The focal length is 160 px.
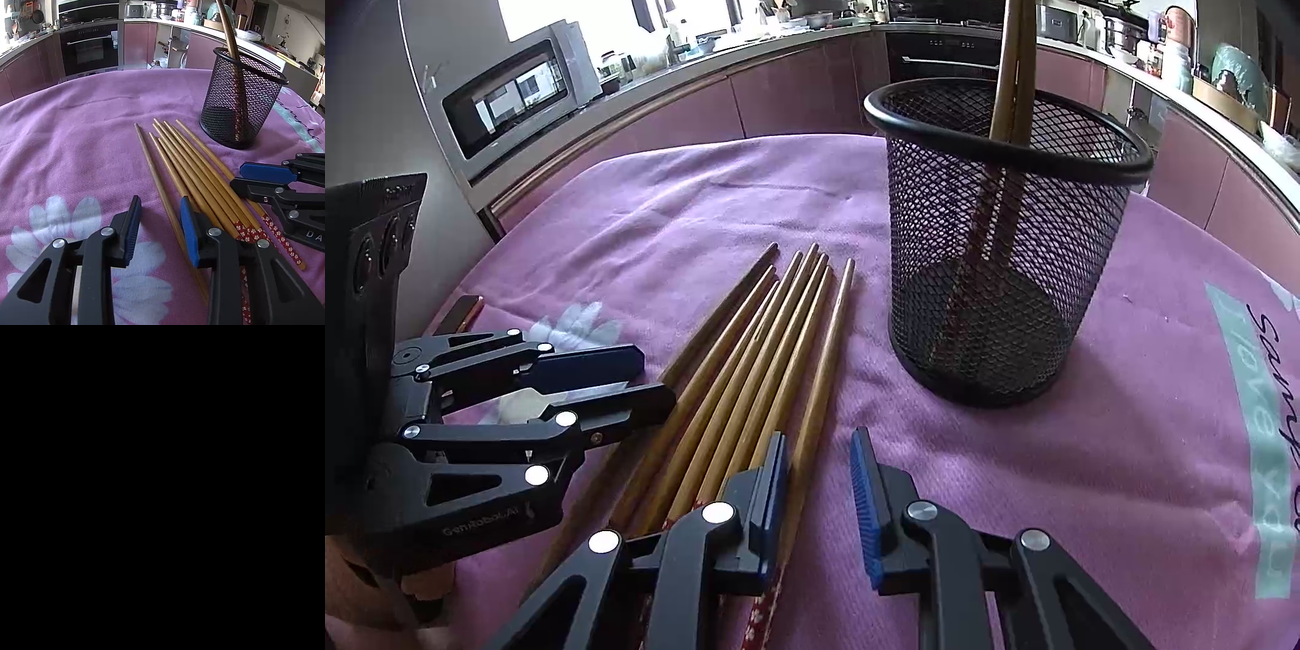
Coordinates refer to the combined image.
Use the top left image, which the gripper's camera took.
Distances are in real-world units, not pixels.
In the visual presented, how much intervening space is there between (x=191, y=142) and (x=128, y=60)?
2249 mm

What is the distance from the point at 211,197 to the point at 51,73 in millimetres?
2064

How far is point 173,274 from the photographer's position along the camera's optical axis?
9.3cm

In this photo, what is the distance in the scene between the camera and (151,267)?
95 mm

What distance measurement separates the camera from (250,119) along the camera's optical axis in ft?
0.488

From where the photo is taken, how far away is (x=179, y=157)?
0.155 metres

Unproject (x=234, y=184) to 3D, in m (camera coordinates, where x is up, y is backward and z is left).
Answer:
(-0.020, -0.133, -0.063)

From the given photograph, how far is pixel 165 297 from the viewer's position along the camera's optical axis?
0.270 ft

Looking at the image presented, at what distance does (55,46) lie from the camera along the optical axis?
4.189 ft

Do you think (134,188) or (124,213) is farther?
(134,188)

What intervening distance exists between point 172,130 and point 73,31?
84.75 inches

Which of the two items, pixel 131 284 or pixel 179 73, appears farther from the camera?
pixel 179 73

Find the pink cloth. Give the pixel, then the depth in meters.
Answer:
(53, 147), 0.149 meters

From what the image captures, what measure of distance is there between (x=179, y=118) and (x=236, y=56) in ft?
0.353

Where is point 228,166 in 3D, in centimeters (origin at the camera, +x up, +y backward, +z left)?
(-0.4, -15.8, -6.7)

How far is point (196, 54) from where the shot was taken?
100.5 centimetres

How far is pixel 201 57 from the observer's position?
97.5 centimetres

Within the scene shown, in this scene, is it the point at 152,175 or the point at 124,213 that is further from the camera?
the point at 152,175
